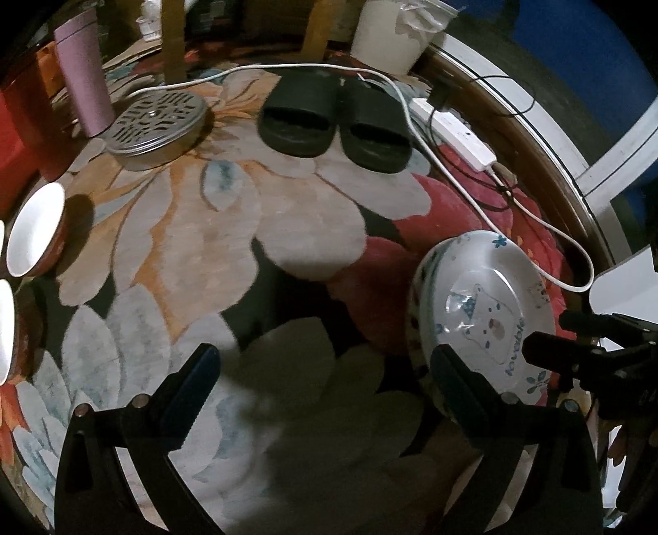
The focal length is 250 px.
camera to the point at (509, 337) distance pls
211 mm
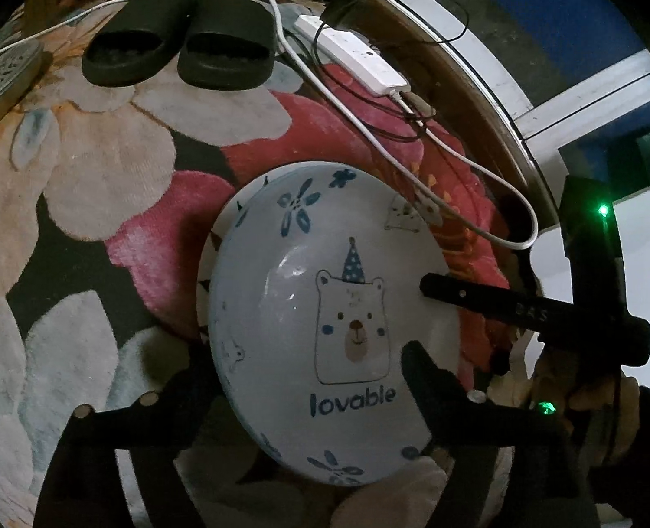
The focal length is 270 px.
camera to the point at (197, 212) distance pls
157 mm
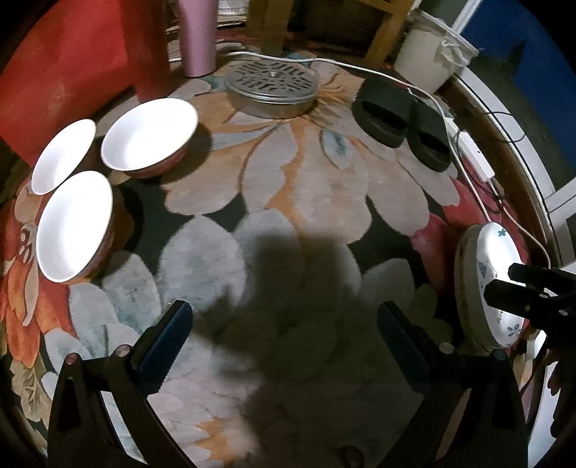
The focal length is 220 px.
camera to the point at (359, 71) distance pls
391 mm
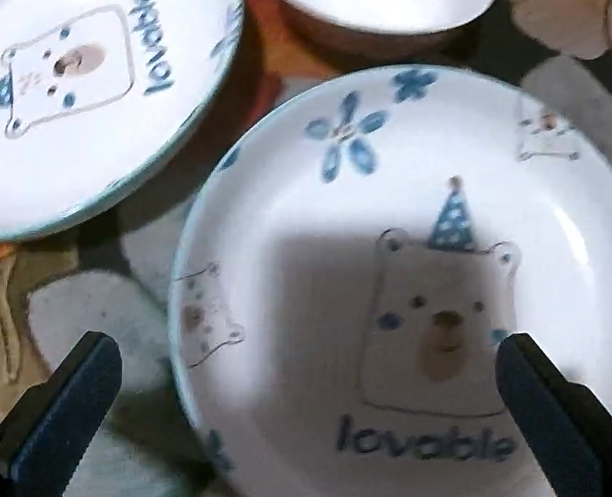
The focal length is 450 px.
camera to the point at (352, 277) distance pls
167 mm
